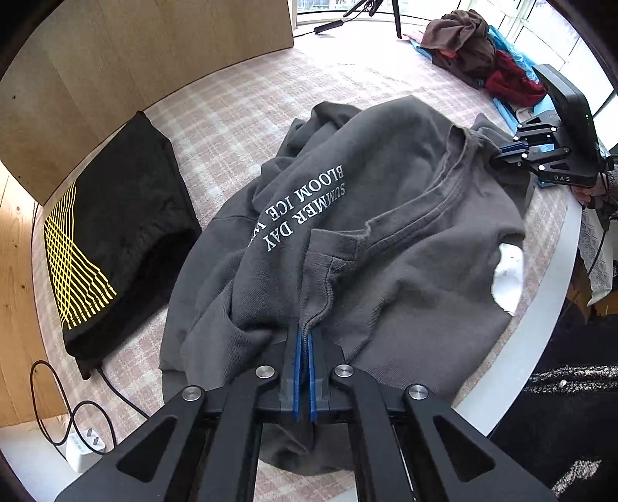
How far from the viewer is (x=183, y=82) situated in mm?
260

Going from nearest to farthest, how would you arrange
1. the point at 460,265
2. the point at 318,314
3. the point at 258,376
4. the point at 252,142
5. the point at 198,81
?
the point at 258,376 < the point at 318,314 < the point at 460,265 < the point at 252,142 < the point at 198,81

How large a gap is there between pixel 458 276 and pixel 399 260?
4.6cm

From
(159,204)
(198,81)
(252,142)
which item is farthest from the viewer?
(198,81)

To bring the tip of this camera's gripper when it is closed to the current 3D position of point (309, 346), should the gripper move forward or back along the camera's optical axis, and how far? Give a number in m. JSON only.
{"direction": "back", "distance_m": 0.036}

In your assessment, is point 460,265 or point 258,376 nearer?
point 258,376

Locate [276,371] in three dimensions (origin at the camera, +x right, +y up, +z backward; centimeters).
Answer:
(-1.0, -3.8, -7.5)

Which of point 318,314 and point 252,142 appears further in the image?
point 252,142

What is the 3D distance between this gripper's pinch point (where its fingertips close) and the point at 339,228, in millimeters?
56

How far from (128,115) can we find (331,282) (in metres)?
0.402

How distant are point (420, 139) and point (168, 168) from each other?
22.9 cm

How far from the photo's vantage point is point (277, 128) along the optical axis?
22.4 cm

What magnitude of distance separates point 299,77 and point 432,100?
0.202 metres

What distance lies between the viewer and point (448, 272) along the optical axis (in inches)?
5.19

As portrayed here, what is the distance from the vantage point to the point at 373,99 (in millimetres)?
248

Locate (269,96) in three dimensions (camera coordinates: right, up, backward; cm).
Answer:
(-4.5, 20.4, -24.1)

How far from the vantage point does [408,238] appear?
0.437 ft

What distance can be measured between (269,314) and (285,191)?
0.210 ft

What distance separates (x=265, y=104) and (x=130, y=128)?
0.573 feet

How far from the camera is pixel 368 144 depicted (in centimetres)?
13.9

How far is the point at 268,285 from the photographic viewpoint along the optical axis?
0.112 m

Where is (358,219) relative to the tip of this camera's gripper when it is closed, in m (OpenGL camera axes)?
(0.031, 0.059, -0.005)

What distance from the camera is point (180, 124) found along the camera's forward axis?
0.228 metres

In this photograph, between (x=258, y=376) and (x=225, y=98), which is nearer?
(x=258, y=376)

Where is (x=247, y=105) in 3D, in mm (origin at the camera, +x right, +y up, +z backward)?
(-71, 187, -236)

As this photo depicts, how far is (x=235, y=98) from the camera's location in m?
0.241

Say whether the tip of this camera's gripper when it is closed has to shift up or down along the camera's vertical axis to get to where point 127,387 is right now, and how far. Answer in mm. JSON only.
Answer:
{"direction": "down", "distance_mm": 81}
